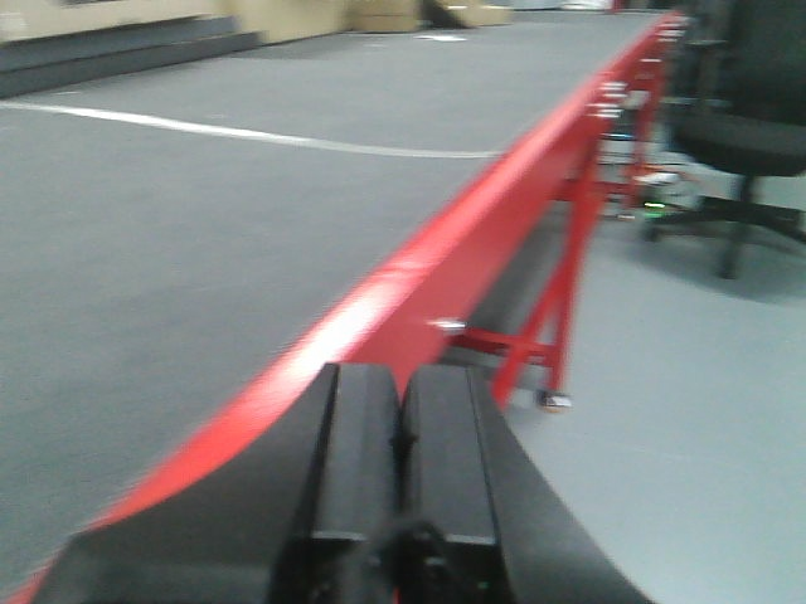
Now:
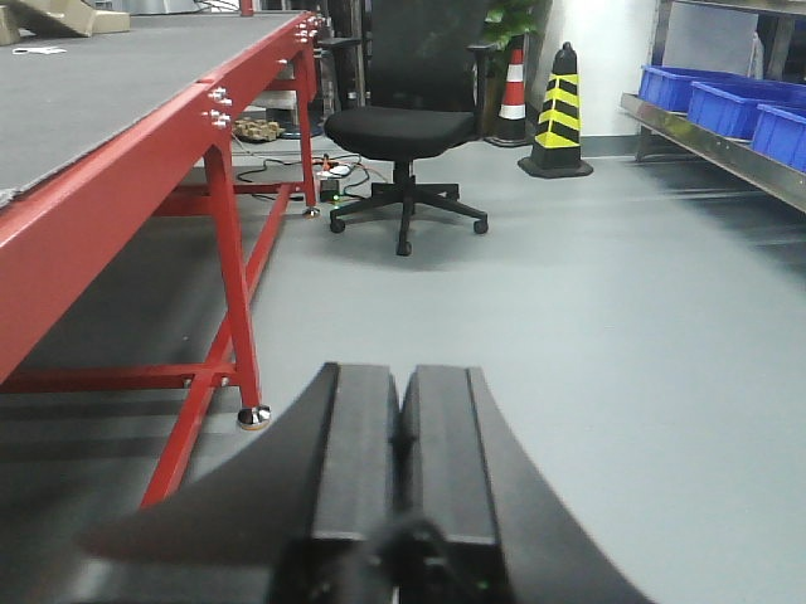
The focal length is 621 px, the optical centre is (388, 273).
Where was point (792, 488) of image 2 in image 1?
[766, 494]
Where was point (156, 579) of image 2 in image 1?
on the gripper
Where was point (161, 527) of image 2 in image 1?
on the gripper
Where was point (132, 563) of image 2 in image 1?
on the gripper
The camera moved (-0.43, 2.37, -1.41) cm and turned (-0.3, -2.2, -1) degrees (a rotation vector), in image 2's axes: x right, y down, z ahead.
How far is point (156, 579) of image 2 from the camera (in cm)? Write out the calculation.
Same point in image 1: it moves with the camera, so can't triangulate
Estimated depth ≈ 6.2 cm
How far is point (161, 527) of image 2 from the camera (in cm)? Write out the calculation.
Same point in image 1: it moves with the camera, so can't triangulate
Estimated depth ≈ 7.1 cm
